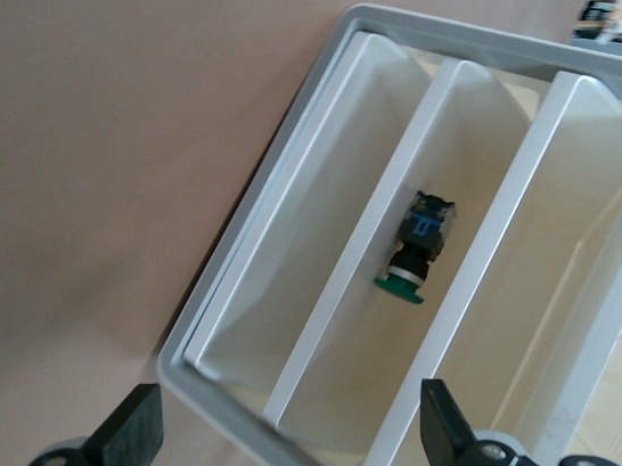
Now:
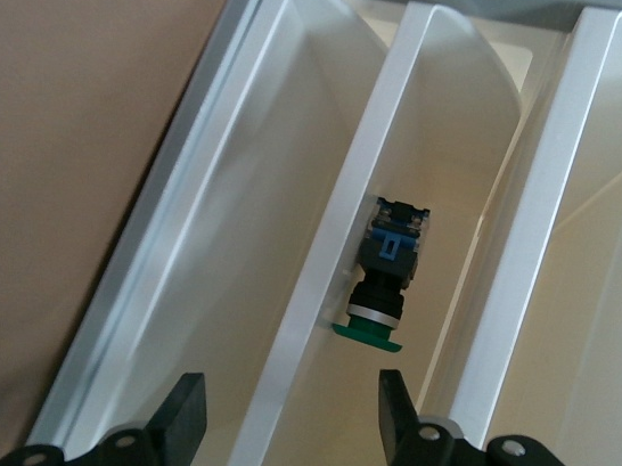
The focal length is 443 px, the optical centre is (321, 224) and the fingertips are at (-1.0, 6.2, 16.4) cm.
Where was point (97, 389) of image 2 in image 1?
[219, 294]
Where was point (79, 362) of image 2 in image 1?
[210, 276]
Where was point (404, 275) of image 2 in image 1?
[431, 248]
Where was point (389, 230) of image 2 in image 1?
[422, 215]
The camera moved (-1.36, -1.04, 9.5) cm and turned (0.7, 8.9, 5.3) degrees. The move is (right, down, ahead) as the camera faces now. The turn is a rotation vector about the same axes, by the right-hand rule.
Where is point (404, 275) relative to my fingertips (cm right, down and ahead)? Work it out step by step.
Same point in image 1: (431, 248)
Lens distortion: small
Without the rotation = (431, 248) rotated by (-0.7, -8.9, -5.3) degrees = (362, 246)
Parallax in x = 362 - 404 = -42 px
Pixels from centre = 362 - 321 = 41 px
Depth = (focal length · move right - pixels from centre · move ahead) / parallax = (443 · (-1.36) - 41 · 9.5) / (-42) = (-602.48 - 389.5) / (-42) = -991.98 / (-42) = 23.6 cm
Right of the camera = (x - centre x) · depth / focal length = (404 - 321) · 23.6 / 443 = 4.4 cm
Down from the camera = (y - centre y) · depth / focal length = (275 - 224) · 23.6 / 443 = 2.7 cm
From the fingertips = (right, down, depth) - fingertips = (4.4, 2.7, 23.6) - (-1.0, 6.2, 16.4) = (5.4, -3.5, 7.2) cm
Is that point where the fingertips would close? no
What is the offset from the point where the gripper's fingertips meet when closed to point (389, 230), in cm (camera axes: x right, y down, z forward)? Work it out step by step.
Same point in image 1: (422, 215)
Lens distortion: small
Without the rotation = (422, 215) rotated by (-0.7, -8.9, -5.3) degrees = (351, 215)
Parallax in x = 351 - 389 = -38 px
Pixels from centre = 351 - 321 = 30 px
Depth = (focal length · move right - pixels from centre · move ahead) / parallax = (443 · (-1.36) - 30 · 9.5) / (-38) = (-602.48 - 285) / (-38) = -887.48 / (-38) = 23.4 cm
Right of the camera = (x - centre x) · depth / focal length = (389 - 321) · 23.4 / 443 = 3.6 cm
Down from the camera = (y - centre y) · depth / focal length = (230 - 224) · 23.4 / 443 = 0.3 cm
From the fingertips = (right, down, depth) - fingertips = (3.6, 0.3, 23.4) - (-1.0, 6.2, 16.4) = (4.6, -5.9, 7.0) cm
Is that point where the fingertips would close? no
